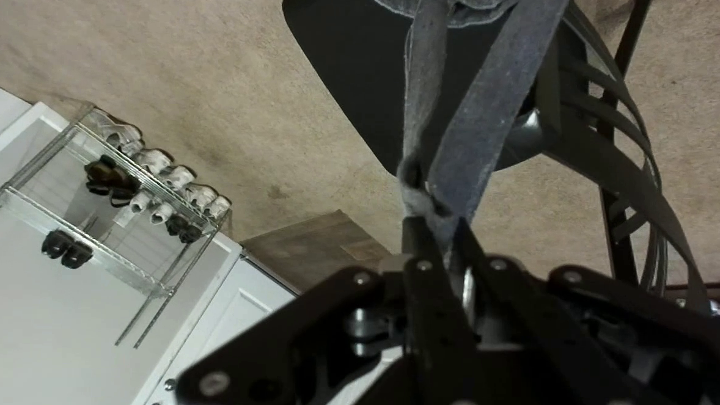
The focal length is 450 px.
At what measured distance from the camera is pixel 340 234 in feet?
7.79

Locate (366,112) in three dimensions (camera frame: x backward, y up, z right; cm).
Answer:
(-86.8, 17.5, 1.2)

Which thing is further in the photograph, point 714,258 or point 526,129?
point 714,258

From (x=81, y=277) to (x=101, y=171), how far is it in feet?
1.88

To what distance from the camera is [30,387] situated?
2155 mm

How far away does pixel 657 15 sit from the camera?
0.98 m

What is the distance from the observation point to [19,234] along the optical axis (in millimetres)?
2263

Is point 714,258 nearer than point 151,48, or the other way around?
point 714,258

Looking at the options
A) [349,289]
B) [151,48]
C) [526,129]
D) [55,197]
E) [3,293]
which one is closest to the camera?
[349,289]

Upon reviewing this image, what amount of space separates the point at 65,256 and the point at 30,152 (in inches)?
25.83

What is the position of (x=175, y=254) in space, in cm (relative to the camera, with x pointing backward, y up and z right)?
(-271.2, -31.6, -111.7)

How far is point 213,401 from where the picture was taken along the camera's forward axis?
0.08 m

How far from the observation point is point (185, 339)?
2696 millimetres

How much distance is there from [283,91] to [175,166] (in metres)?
1.12

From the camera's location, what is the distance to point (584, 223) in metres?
1.57

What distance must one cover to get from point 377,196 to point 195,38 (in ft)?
3.06

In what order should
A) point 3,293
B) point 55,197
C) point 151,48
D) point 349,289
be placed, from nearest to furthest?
point 349,289, point 151,48, point 3,293, point 55,197

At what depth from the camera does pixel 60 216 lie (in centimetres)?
238.5

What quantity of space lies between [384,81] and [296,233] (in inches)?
73.66

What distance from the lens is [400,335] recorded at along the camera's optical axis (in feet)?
0.41

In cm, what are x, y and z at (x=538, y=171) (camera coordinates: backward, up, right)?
(-146.5, 9.9, 58.0)

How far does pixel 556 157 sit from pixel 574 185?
134.7 cm

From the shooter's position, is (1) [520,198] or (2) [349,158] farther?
(2) [349,158]
